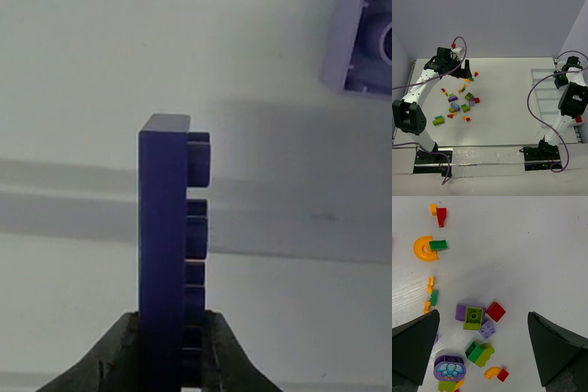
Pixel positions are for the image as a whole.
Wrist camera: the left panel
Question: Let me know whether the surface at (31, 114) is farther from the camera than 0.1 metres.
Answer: Yes

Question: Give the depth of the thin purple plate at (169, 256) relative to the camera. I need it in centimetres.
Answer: ~12.2 centimetres

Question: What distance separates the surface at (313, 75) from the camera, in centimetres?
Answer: ~18.9 centimetres

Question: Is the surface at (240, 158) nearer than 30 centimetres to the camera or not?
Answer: Yes

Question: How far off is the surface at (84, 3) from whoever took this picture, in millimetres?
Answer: ~174 millimetres

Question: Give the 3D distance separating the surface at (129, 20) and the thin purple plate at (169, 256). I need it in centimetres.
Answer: ~8.5 centimetres

